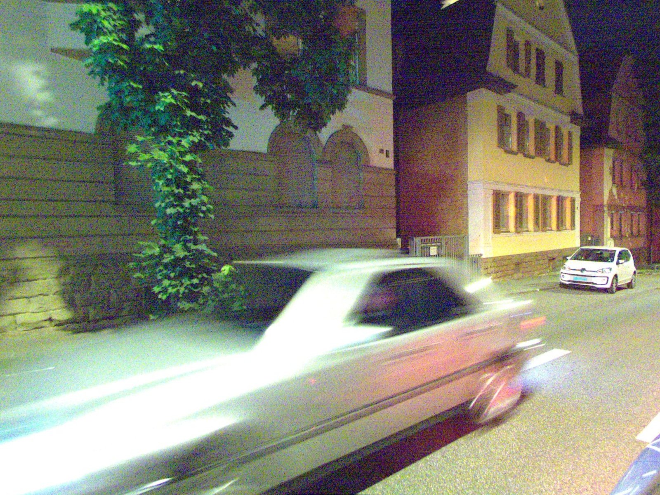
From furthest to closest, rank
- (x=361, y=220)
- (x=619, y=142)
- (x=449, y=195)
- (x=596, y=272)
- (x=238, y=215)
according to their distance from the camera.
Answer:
(x=619, y=142), (x=449, y=195), (x=596, y=272), (x=361, y=220), (x=238, y=215)

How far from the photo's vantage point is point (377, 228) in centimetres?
1099

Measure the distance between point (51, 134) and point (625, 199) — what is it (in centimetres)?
2929

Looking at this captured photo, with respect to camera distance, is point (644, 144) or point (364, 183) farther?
point (644, 144)

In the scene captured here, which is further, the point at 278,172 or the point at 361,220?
the point at 361,220

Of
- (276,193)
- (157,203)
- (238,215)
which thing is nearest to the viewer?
(157,203)

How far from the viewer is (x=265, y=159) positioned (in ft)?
28.7

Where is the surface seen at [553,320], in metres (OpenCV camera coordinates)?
(4.48, 1.40, 8.20)

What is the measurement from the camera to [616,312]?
9212 mm

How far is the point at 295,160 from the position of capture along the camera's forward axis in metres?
9.43

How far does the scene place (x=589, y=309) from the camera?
373 inches

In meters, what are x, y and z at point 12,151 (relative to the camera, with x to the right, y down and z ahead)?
(-4.64, -1.35, 5.98)

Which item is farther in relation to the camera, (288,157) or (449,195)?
(449,195)

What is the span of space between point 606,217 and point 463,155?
13390mm

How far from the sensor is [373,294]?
15.1 ft

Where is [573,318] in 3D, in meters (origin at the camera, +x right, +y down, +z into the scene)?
(4.98, 1.39, 8.37)

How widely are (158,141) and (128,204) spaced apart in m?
2.76

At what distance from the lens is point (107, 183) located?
6803mm

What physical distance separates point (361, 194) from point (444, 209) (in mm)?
6297

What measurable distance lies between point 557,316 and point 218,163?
767 centimetres

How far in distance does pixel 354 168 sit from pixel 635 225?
2566cm

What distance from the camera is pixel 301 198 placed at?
9583 mm

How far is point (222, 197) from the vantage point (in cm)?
813
